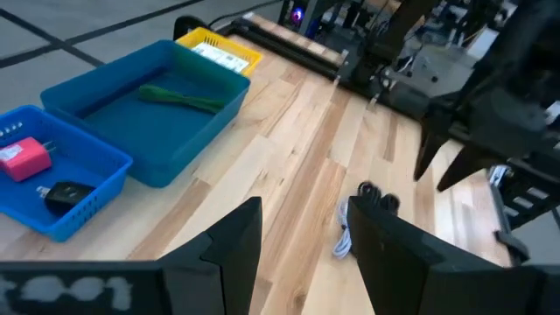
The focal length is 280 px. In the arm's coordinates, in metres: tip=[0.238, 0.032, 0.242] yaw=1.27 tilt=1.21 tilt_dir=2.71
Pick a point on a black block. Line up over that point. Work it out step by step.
Black block: pixel (66, 194)
Going straight down, the gripper lands: below the image
Error right in the image ≈ -0.184 m
Error up in the image ≈ 0.132 m
Image right, in the arm's axes = (cos(yaw), sin(yaw)) = (cos(1.27), sin(1.27)) = (0.296, 0.955)
Image up, in the arm's axes = (-sin(yaw), cos(yaw)) = (-0.955, 0.296)
Move = error right × image right + error up × image up = -0.184 × (0.296, 0.955) + 0.132 × (-0.955, 0.296) = (-0.181, -0.137) m
Goal = tip + move = (0.238, 0.032) + (-0.181, -0.137) = (0.057, -0.105) m
Distance to move = √((-0.181)² + (-0.137)²) = 0.227 m
Lined up already (within 0.02 m)? 0.227 ≥ 0.02, so no
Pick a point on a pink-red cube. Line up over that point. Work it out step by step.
Pink-red cube: pixel (24, 161)
Going straight down, the gripper lands: below the image
Error right in the image ≈ -0.244 m
Error up in the image ≈ 0.166 m
Image right, in the arm's axes = (cos(yaw), sin(yaw)) = (cos(1.27), sin(1.27)) = (0.296, 0.955)
Image up, in the arm's axes = (-sin(yaw), cos(yaw)) = (-0.955, 0.296)
Move = error right × image right + error up × image up = -0.244 × (0.296, 0.955) + 0.166 × (-0.955, 0.296) = (-0.231, -0.184) m
Goal = tip + move = (0.238, 0.032) + (-0.231, -0.184) = (0.007, -0.152) m
Distance to move = √((-0.231)² + (-0.184)²) = 0.295 m
Lined up already (within 0.02 m)? 0.295 ≥ 0.02, so no
